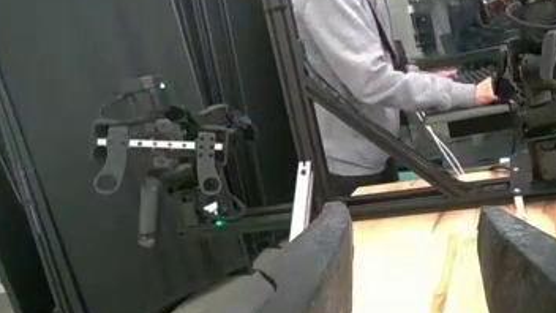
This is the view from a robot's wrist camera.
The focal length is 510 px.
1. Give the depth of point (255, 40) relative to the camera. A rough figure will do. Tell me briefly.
Roughly 10 feet.
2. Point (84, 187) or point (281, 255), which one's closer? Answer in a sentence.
Point (281, 255) is the nearer one.
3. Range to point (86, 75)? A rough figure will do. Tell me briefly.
Depth: 8 feet.
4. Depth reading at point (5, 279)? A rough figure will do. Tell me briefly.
Roughly 9 feet from the viewpoint.
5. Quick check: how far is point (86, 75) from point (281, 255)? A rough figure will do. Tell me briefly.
Close to 9 feet.
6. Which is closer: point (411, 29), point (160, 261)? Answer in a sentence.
Pretty sure it's point (160, 261).
